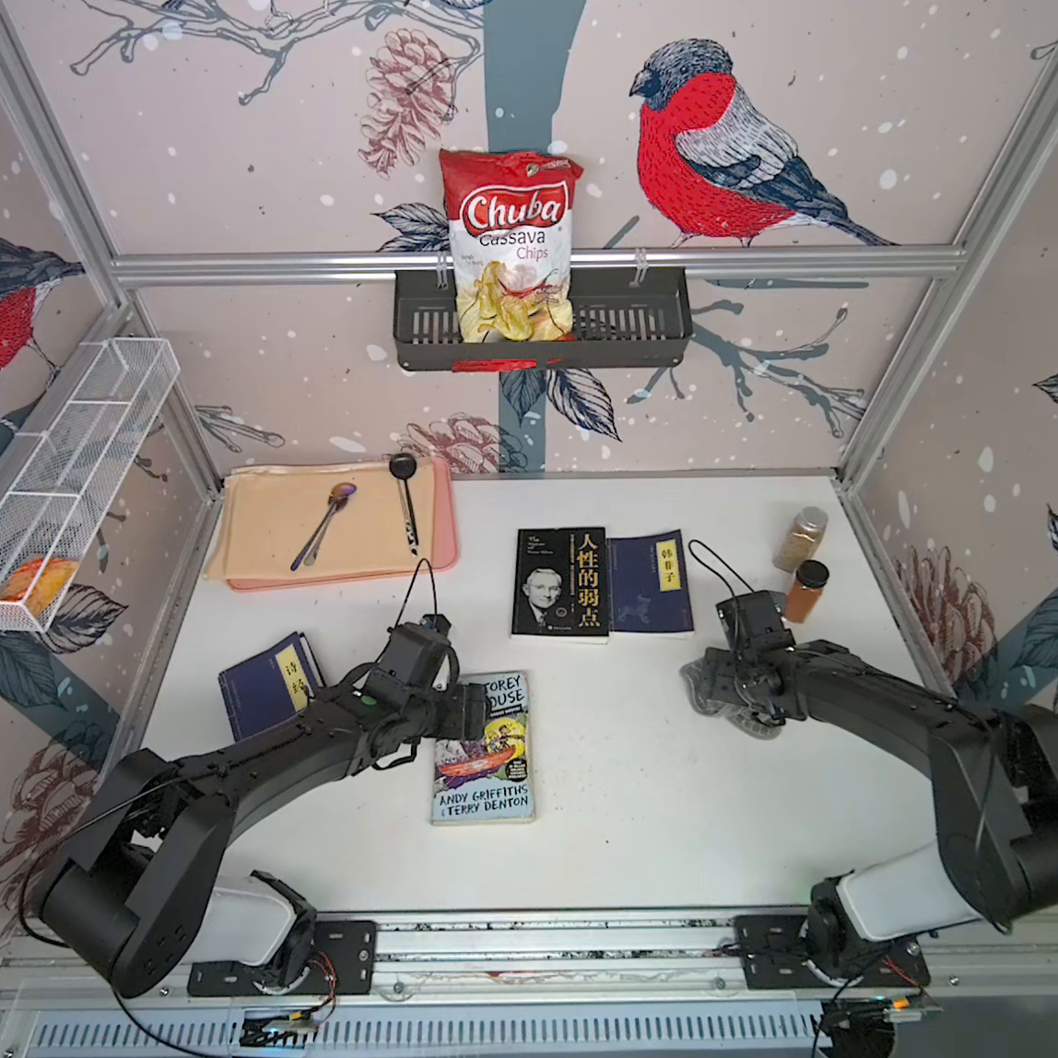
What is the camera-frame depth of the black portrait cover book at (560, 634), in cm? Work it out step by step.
Physical span ≈ 14.3 cm
Edge pixels: (512, 633), (607, 634)
Span in the image = √((607 - 512)² + (634 - 633)²) = 95 px
Focal length ≈ 670 px
Depth = focal length × physical span / span in the image = 670 × 14.3 / 95 = 100.9 cm
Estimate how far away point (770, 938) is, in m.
0.754
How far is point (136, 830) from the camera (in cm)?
48.4
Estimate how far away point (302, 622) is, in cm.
104.2
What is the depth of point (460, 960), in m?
0.760
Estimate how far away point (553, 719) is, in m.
0.936
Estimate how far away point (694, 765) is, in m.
0.890
